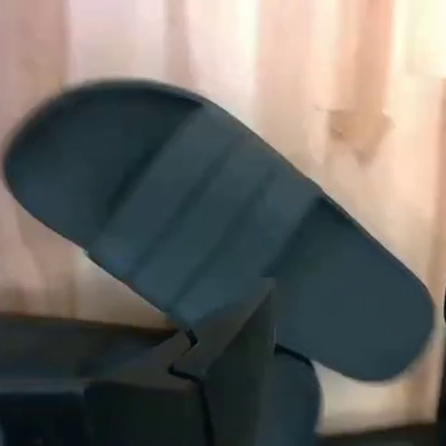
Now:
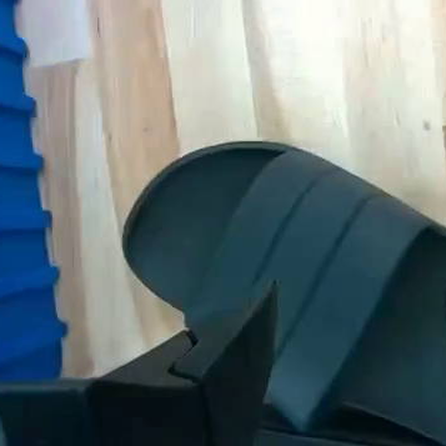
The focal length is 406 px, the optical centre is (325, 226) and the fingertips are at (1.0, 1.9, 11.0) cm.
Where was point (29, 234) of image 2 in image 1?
out of view
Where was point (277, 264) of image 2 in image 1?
[196, 217]
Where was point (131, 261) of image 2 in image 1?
[12, 185]
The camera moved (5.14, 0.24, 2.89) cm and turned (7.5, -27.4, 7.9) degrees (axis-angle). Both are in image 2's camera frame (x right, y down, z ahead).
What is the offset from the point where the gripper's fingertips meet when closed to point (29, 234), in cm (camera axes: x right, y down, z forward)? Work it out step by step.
In image 1: out of view, so can't triangulate
Depth ≈ 21.3 cm
Right of the camera ≈ -15.8 cm
Down from the camera ≈ 0.4 cm
From the fingertips = (right, down, depth) − fingertips = (-15.8, 0.4, 21.3) − (1.0, 1.9, 11.0) = (-16.8, -1.5, 10.3) cm
Would the fingertips close on that exact spot? no
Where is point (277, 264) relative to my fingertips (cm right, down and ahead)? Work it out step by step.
In image 1: (196, 217)
Lens distortion: small
Without the rotation = (196, 217) rotated by (-7.5, 27.4, -7.9) degrees = (398, 275)
Disparity in x = 398 − 277 = 121 px
Pixels from centre = 398 − 325 = 73 px
Depth = (focal length × move right − pixels from centre × move ahead) / disparity = (406 × 5.14 − 73 × 2.89) / 121 = (2086.84 − 210.97) / 121 = 1875.87 / 121 = 15.5 cm
Right of the camera = (x − centre x) × depth / focal length = (277 − 325) × 15.5 / 406 = -1.8 cm
Down from the camera = (y − centre y) × depth / focal length = (264 − 226) × 15.5 / 406 = 1.5 cm
From the fingertips = (right, down, depth) − fingertips = (-1.8, 1.5, 15.5) − (1.0, 1.9, 11.0) = (-2.8, -0.4, 4.5) cm
Would the fingertips close on that exact spot? no
